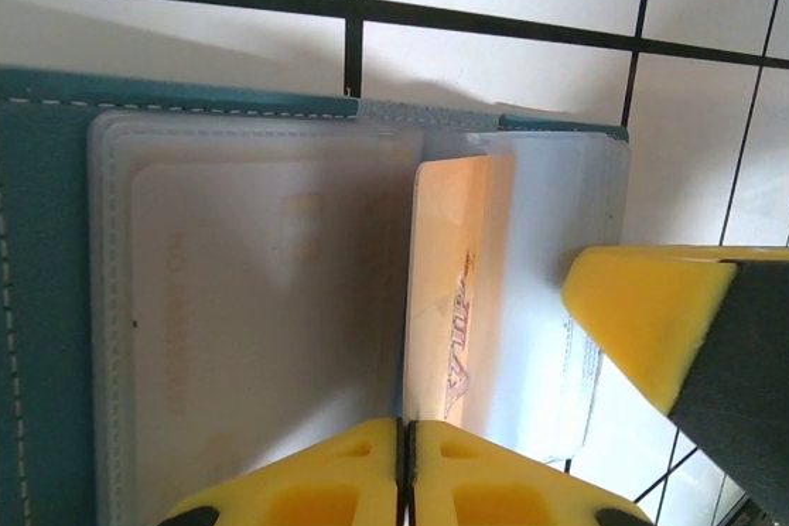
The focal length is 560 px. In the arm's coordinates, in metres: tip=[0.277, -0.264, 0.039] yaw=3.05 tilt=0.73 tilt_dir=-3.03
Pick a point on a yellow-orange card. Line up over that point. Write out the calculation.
Yellow-orange card: pixel (451, 269)
Going straight down, the gripper lands at: (336, 394)
Offset right in the picture ~ 0.019 m
Offset up in the picture ~ 0.025 m
Picture right, in the arm's axes = (cos(yaw), sin(yaw)) = (cos(3.05), sin(3.05)) = (-0.996, 0.091)
Picture up, in the arm's axes = (-sin(yaw), cos(yaw)) = (-0.091, -0.996)
Move = offset right * picture right + offset up * picture up = 0.019 * (-0.996, 0.091) + 0.025 * (-0.091, -0.996) = (-0.021, -0.023) m
Goal = tip + move = (0.277, -0.264) + (-0.021, -0.023) = (0.256, -0.287) m
Distance to move = sqrt((-0.021)**2 + (-0.023)**2) = 0.031 m
Lined up before the move (within 0.02 m)? 0.031 >= 0.02, so no
